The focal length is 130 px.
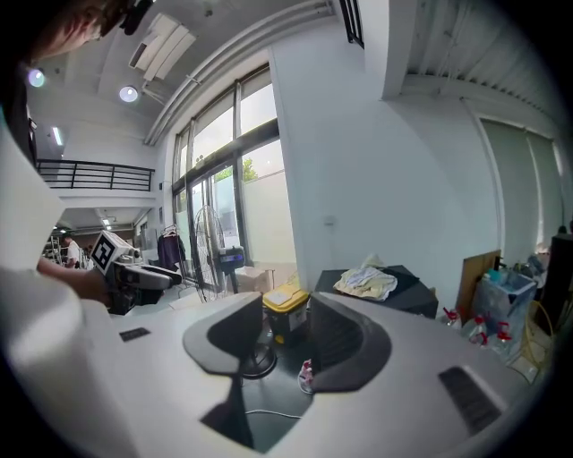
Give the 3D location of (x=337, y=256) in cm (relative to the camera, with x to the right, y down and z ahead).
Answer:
(48.0, 26.8, 120.9)

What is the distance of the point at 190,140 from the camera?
2.69m

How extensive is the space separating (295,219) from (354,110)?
1.28m

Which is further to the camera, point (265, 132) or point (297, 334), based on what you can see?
point (265, 132)

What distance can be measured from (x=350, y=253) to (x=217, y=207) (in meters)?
2.30

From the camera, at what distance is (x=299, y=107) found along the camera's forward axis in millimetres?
1237

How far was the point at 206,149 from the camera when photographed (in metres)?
2.45

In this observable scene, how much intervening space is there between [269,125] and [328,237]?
5.578 feet

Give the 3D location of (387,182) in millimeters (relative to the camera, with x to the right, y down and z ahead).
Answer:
(870, -389, 985)

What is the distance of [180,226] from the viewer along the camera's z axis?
300.8cm

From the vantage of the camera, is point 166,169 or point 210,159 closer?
point 210,159

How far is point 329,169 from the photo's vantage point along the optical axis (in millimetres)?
1187

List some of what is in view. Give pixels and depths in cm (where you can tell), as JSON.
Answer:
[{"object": "yellow-lidded bin", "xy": [285, 309], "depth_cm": 106.2}, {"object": "machine", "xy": [416, 301]}]

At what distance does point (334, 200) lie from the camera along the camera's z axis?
1197mm

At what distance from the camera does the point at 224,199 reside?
2256 millimetres

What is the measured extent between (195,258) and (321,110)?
3.48m

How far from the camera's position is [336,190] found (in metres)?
1.18
